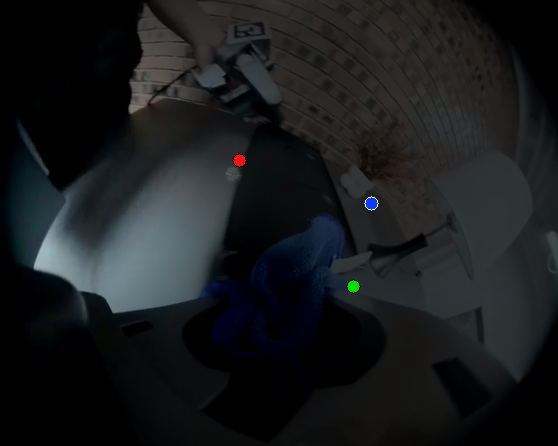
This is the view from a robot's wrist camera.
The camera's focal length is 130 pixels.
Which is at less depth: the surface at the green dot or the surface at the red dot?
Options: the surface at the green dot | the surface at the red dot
the surface at the green dot
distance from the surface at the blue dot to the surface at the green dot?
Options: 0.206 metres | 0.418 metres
0.418 metres
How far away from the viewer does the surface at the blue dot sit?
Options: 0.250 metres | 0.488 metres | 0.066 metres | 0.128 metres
0.488 metres
